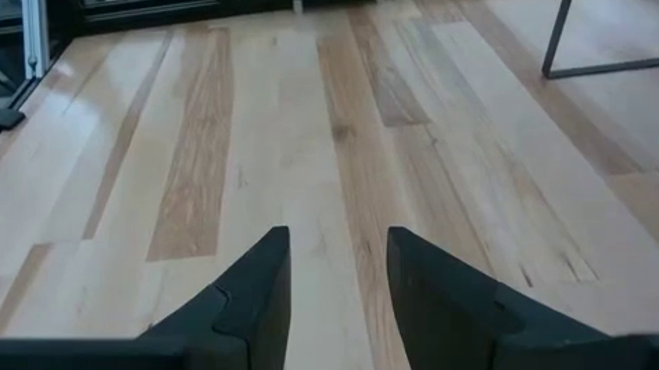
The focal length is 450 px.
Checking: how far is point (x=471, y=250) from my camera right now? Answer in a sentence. The depth is 0.271 metres.
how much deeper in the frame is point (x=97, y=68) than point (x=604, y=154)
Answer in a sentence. That's about 0.155 metres.
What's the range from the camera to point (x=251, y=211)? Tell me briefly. Estimated at 0.305 metres.
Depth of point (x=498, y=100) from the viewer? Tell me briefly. Approximately 0.384 metres.
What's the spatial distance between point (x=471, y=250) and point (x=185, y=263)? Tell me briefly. Around 0.171 metres.
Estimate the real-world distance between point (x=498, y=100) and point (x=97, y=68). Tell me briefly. About 0.417 metres, straight-line.
